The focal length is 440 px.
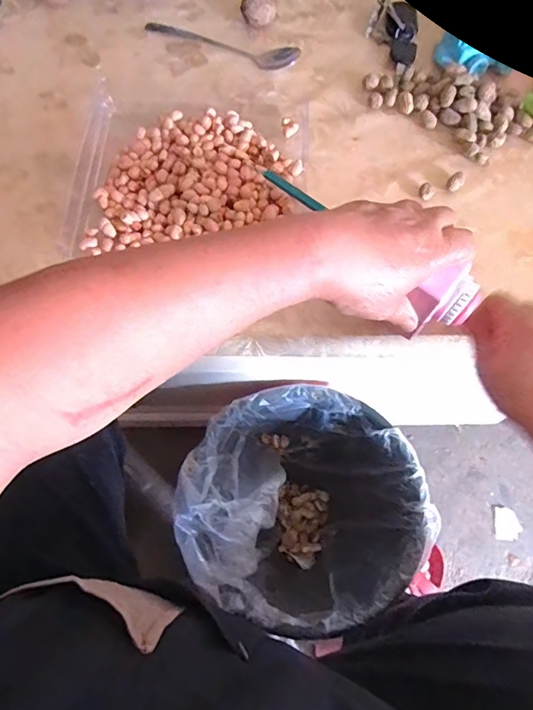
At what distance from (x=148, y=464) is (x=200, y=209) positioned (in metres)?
0.53

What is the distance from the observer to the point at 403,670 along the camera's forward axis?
1.147ft

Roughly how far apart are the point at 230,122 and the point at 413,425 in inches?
22.76

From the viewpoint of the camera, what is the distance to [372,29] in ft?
1.62

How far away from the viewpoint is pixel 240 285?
229 millimetres

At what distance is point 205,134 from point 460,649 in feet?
1.59

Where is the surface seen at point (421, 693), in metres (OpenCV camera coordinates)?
(0.117, 0.255, 0.333)

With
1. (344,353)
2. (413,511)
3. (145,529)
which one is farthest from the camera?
(145,529)

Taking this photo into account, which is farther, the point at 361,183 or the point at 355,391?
the point at 355,391

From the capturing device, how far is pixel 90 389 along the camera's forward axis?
0.21 m

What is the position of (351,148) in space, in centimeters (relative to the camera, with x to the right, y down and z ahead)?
(8.3, -20.3, 43.5)

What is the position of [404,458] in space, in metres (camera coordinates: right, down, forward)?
(0.152, 0.114, 0.488)

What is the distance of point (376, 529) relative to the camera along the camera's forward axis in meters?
0.51

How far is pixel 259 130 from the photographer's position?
42.3 centimetres

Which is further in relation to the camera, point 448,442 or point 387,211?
point 448,442

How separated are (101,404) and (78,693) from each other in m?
0.12

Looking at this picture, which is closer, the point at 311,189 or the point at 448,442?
the point at 311,189

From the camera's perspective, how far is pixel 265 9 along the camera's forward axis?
1.560 ft

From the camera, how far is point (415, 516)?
466 millimetres

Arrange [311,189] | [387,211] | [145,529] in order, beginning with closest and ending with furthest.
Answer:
[387,211]
[311,189]
[145,529]

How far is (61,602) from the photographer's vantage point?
0.665 feet

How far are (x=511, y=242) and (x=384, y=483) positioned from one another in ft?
0.94

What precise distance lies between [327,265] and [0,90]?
1.378 ft
